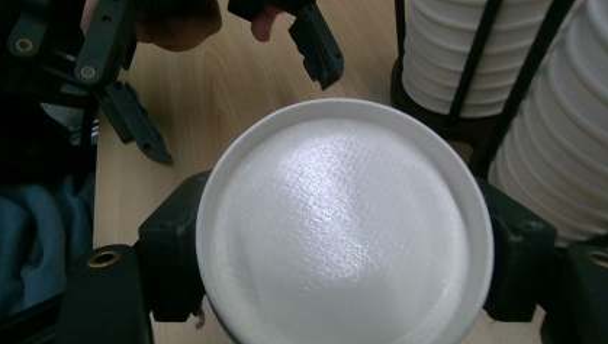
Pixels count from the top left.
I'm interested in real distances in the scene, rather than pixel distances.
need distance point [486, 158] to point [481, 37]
3 inches
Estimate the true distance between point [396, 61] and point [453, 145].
3 inches
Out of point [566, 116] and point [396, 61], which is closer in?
point [566, 116]
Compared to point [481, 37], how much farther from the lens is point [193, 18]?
1 inch
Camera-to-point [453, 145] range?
9 inches
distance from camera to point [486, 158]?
8 inches
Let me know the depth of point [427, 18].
7 inches
